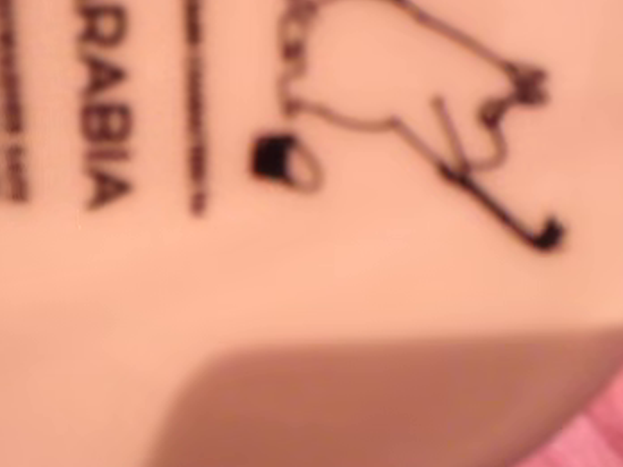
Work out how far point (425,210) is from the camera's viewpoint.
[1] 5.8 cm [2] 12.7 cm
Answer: 1
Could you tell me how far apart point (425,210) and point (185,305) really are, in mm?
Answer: 18 mm.
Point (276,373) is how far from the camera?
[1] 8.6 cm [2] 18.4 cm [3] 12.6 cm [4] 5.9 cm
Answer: 4
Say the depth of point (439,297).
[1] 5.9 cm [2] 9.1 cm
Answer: 1
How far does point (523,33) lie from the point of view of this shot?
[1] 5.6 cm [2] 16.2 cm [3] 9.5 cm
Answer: 1
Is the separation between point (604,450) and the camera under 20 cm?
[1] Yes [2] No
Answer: 1
